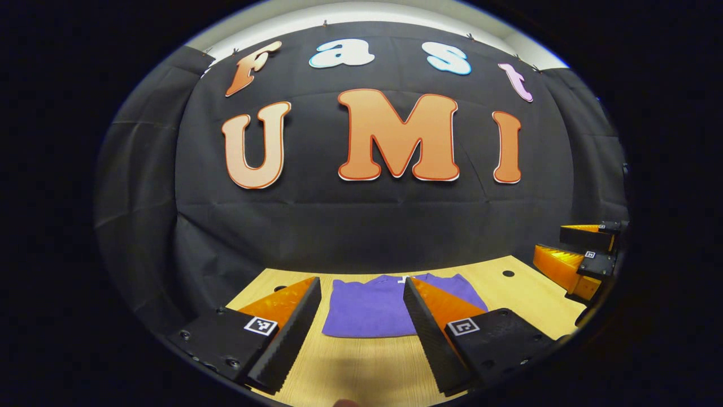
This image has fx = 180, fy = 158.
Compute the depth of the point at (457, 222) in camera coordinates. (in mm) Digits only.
573
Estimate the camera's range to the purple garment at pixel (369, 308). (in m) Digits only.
0.426
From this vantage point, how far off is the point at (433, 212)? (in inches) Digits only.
22.3
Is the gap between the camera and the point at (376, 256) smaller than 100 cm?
yep
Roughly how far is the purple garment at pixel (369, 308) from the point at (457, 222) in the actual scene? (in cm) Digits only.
43.4
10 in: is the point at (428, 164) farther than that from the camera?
yep
